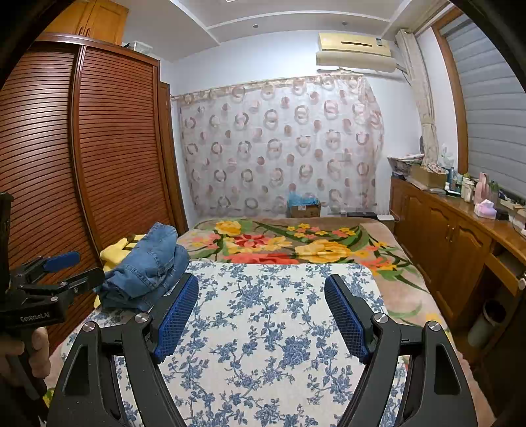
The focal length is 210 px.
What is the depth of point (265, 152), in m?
2.09
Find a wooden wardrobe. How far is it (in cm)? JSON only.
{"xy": [88, 168], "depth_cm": 70.5}
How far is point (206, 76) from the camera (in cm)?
187.1
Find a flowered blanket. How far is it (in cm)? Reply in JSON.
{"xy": [262, 355], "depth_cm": 29.5}
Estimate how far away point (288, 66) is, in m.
1.68
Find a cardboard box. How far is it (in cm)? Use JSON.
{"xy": [309, 211], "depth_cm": 199.0}
